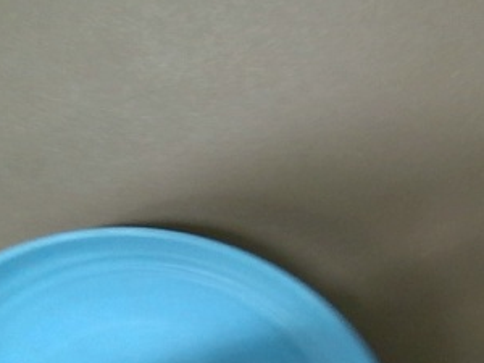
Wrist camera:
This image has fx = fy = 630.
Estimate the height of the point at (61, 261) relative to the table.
1.6 cm
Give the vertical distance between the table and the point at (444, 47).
0.0 cm
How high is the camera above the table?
23.1 cm
